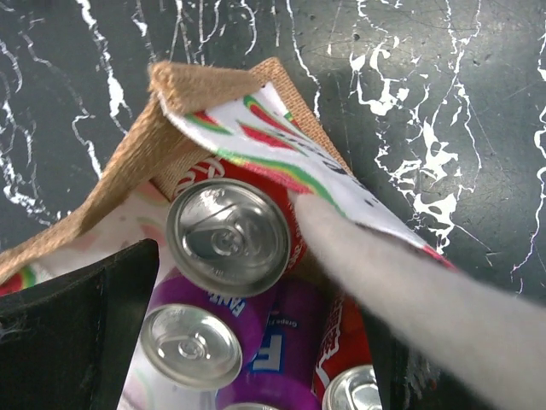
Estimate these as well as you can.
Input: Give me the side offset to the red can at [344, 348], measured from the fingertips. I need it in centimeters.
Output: 4.2 cm right
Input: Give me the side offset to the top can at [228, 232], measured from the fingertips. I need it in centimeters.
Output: 1.0 cm left
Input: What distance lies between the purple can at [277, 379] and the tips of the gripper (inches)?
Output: ~3.2 in
